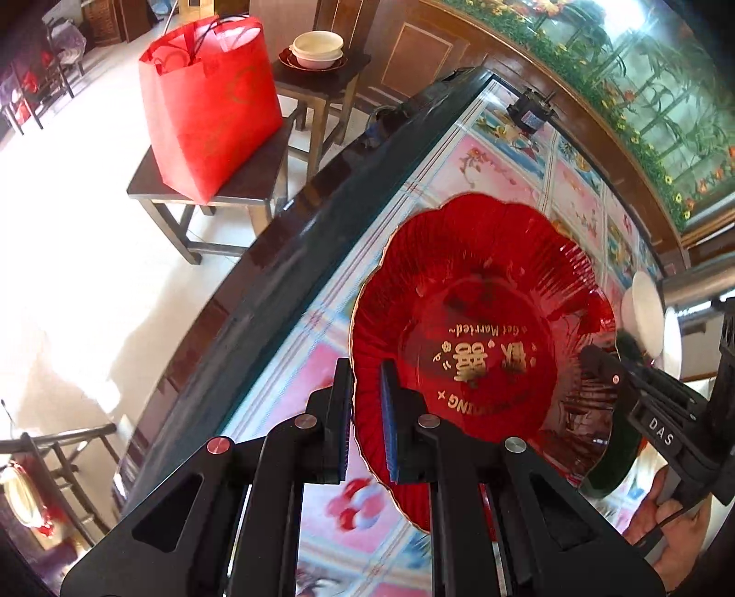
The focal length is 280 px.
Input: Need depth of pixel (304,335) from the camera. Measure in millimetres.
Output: 187 millimetres
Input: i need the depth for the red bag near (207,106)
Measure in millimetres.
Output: 274 millimetres
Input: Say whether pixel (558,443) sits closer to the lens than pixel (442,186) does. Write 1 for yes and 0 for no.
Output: 1
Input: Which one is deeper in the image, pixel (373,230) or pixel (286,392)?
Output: Pixel (373,230)
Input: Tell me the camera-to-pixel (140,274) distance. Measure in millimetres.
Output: 790 millimetres
